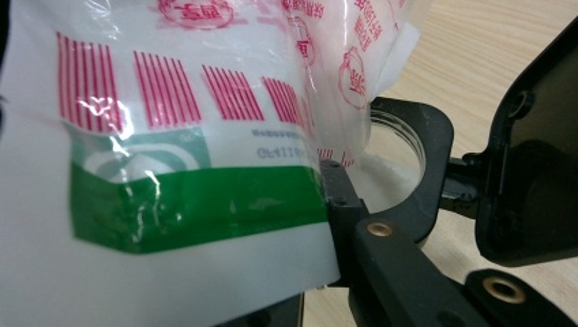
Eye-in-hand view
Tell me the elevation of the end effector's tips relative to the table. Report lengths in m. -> about 0.100 m
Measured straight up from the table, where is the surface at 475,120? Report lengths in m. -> about 0.000 m
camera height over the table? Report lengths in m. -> about 0.198 m
